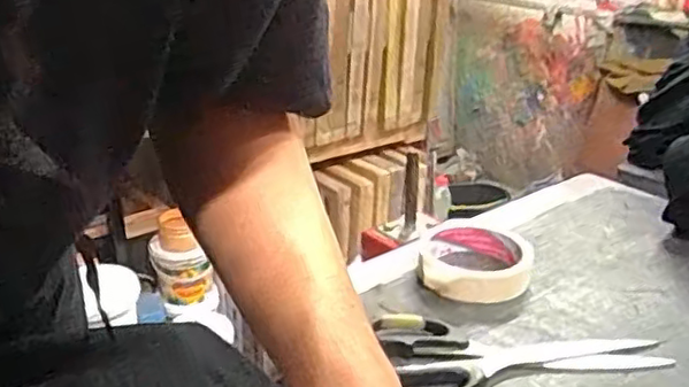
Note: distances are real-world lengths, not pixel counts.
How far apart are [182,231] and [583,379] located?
41.80 inches

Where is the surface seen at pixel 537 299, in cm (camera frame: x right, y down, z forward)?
(15.0, 8.2, 56.8)

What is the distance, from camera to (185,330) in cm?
48.5

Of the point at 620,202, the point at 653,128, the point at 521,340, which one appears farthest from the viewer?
the point at 653,128

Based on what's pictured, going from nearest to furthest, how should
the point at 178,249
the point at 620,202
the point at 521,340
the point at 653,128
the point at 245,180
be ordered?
1. the point at 245,180
2. the point at 521,340
3. the point at 620,202
4. the point at 653,128
5. the point at 178,249

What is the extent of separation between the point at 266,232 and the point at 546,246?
1.260 ft

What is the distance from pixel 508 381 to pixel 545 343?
57 millimetres

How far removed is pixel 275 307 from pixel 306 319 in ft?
0.070

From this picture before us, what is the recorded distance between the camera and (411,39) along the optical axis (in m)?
1.649

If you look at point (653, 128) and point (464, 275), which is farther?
point (653, 128)

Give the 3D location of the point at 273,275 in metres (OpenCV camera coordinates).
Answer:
(-0.033, 0.038, 0.333)

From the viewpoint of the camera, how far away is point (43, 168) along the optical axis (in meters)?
0.266

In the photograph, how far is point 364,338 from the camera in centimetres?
31.9

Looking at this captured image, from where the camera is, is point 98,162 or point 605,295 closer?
point 98,162

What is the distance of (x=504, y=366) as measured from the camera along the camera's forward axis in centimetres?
48.5

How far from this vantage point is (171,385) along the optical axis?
44.4 centimetres

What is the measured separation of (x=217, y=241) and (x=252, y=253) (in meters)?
0.032

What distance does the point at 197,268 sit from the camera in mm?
1449

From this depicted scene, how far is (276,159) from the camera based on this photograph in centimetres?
37.9

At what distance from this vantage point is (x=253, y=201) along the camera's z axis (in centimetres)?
36.0

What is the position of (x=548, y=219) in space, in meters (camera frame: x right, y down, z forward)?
(0.199, 0.026, 0.712)

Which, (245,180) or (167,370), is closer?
(245,180)

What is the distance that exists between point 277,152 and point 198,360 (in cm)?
16.4
